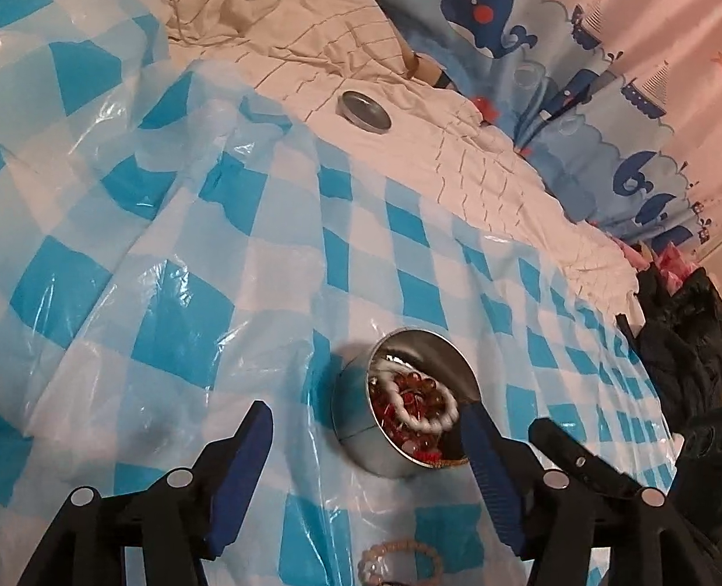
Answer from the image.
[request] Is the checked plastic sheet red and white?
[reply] No, it is blue and white.
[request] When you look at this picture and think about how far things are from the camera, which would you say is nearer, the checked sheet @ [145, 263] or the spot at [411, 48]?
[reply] checked sheet @ [145, 263]
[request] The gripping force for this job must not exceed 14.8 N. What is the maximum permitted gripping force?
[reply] 14.8 N.
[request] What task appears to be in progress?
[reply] Apparently handling beaded jewellery and a metal container.
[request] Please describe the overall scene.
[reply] A shiny checked plastic sheet is spread over a surface, with cream striped fabric beyond it and a curtain-like cloth printed with whales and sailing boats. A round metal tin holding beads sits between the dark jaws of a gripper, and a beaded loop lies nearby. A small round lid-like object rests on the cream fabric, and dark material is visible at the right.
